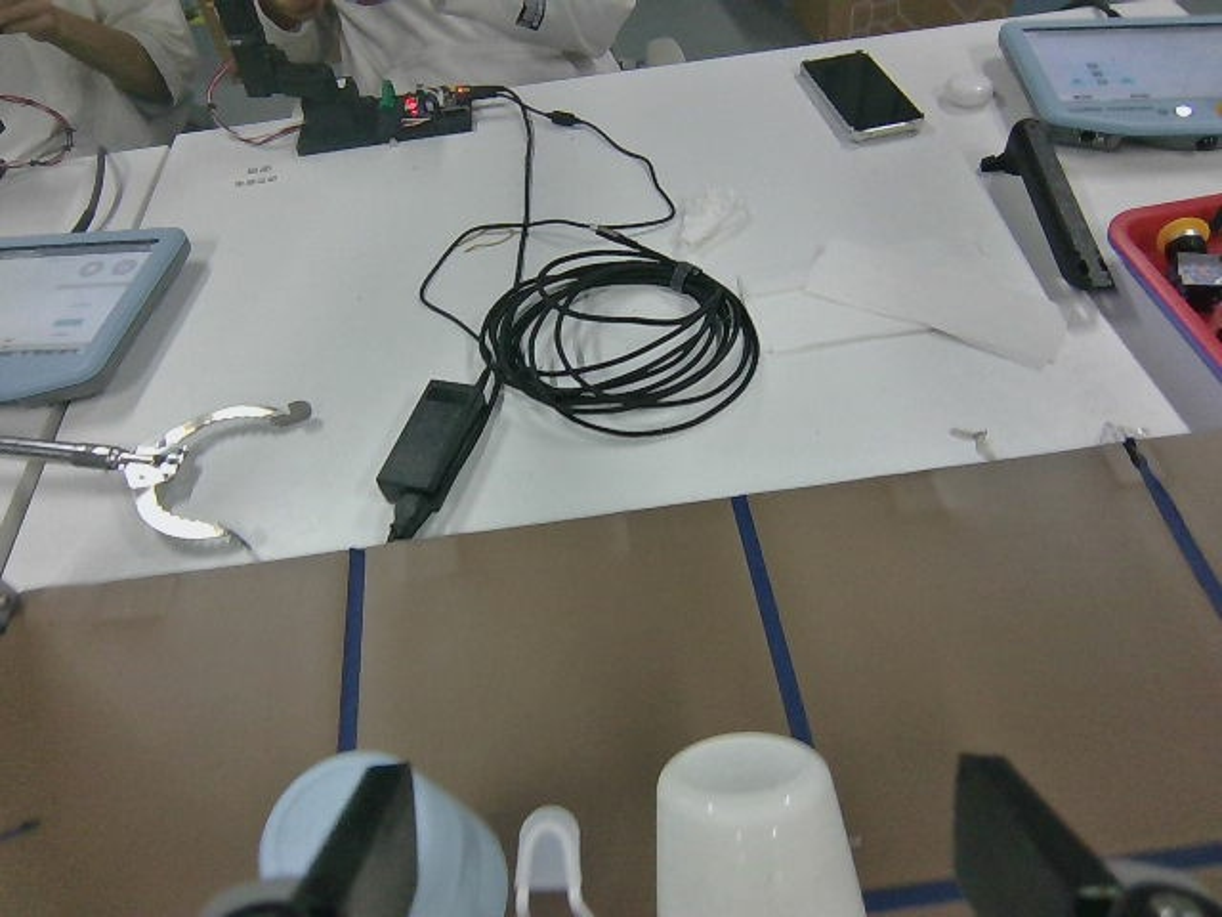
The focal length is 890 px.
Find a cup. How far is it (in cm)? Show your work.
Pixel: (753, 841)
Edge pixels: (657, 825), (842, 825)
Size in pixels = 842 - 657 = 185 px
Physical size: about 6.4 cm
Depth = focal length * physical size / size in pixels = 890 * 6.4 / 185 = 30.8 cm
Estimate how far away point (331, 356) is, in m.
0.775
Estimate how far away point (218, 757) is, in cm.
47.4
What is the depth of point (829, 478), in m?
0.644
